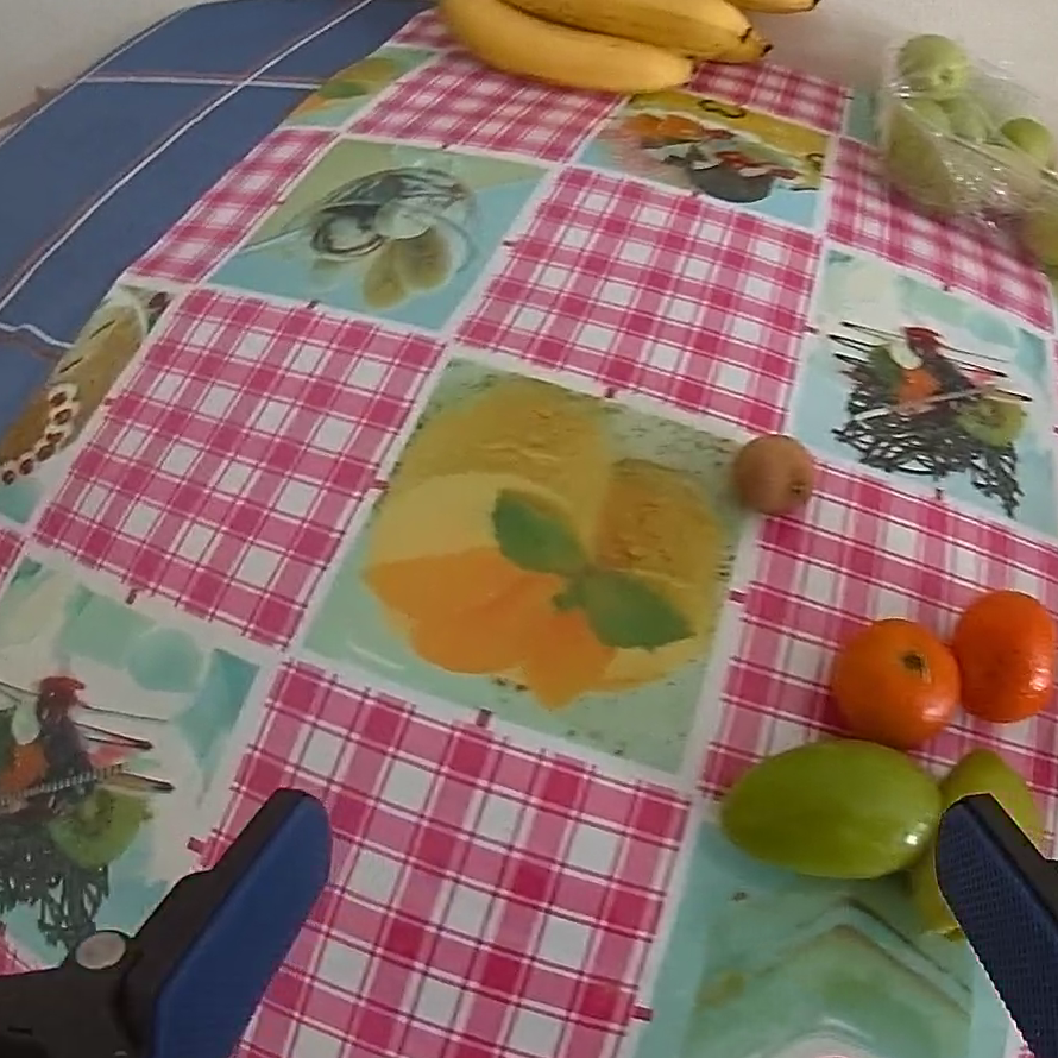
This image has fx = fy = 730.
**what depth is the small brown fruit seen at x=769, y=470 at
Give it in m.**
0.214

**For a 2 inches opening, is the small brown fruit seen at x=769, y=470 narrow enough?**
yes

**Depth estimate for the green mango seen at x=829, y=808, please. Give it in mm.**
164

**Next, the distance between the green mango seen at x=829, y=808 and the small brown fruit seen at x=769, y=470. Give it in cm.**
10.1

